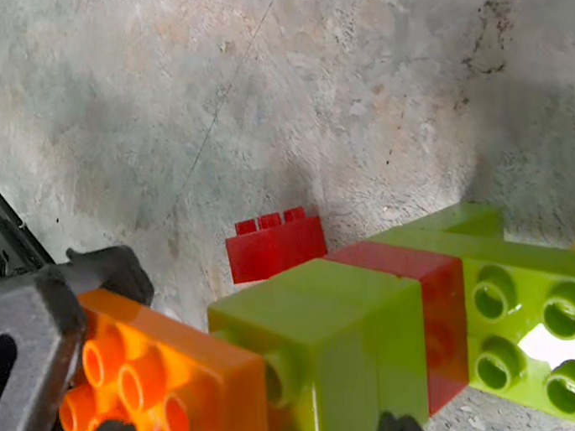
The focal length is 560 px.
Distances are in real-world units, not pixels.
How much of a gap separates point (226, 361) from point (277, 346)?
13mm

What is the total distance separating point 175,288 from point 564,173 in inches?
8.66

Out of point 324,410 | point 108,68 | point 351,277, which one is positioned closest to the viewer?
point 324,410

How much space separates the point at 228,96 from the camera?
27.5cm

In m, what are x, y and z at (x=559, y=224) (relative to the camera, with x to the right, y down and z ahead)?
(0.084, 0.001, 0.187)

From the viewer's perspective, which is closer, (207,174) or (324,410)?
(324,410)

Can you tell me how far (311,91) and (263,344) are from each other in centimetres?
14.6

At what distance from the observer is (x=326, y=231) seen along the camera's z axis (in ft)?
0.825

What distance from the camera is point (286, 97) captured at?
25.1cm

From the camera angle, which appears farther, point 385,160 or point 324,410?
point 385,160

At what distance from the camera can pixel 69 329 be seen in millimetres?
130

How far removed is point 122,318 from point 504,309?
0.086 meters

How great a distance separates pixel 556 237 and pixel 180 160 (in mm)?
193

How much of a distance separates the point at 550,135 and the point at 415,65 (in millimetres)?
51

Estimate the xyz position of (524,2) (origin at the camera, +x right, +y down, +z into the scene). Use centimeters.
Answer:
(7.4, -6.3, 17.8)

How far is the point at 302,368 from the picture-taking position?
110 millimetres

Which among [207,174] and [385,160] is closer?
[385,160]

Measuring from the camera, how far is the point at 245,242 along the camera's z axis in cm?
24.3

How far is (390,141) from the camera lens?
0.220 meters

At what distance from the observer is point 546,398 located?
137 millimetres

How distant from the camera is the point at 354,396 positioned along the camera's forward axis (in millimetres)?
117

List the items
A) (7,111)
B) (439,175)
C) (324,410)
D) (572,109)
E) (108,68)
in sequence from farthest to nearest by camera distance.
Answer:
(7,111) > (108,68) > (439,175) > (572,109) > (324,410)

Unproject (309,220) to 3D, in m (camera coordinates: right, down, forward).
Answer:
(0.009, 0.000, 0.248)
